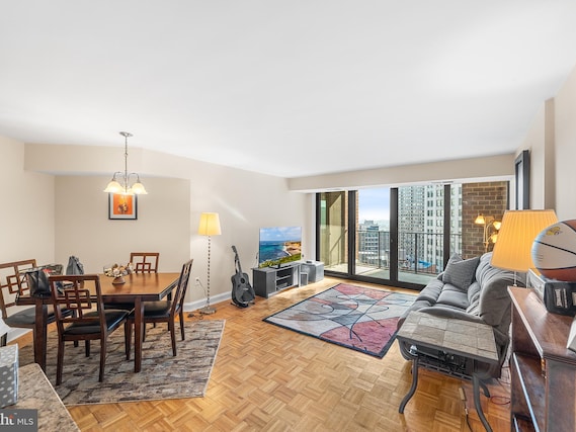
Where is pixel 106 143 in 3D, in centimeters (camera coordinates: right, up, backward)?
(-227, 91, -326)

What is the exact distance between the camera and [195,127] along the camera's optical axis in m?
2.62

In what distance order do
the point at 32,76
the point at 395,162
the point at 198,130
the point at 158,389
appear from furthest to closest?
the point at 395,162
the point at 198,130
the point at 158,389
the point at 32,76

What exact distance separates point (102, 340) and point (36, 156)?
2.64 metres

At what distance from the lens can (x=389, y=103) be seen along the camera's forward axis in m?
2.02

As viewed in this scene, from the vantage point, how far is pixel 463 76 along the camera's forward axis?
5.34 feet

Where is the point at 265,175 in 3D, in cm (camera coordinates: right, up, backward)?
(-45, 83, -528)

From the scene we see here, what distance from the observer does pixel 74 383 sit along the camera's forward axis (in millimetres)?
2212

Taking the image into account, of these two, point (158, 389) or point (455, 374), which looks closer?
point (455, 374)

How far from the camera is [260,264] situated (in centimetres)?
482

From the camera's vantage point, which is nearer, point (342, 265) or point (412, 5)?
point (412, 5)

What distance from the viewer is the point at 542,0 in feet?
3.40

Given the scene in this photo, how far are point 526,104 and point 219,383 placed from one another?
343 cm

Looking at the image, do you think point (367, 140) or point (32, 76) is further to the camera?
point (367, 140)

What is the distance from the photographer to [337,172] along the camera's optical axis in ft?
16.9

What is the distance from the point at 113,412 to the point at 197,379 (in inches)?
24.1

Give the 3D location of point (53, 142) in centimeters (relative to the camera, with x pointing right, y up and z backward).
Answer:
(-291, 92, -323)

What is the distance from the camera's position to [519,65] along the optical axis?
4.92ft

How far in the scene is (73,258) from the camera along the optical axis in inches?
118

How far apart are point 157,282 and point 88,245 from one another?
70.1 inches

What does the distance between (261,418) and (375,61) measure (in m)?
2.46

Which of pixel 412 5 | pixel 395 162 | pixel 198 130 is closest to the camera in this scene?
pixel 412 5

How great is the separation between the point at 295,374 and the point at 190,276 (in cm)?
231
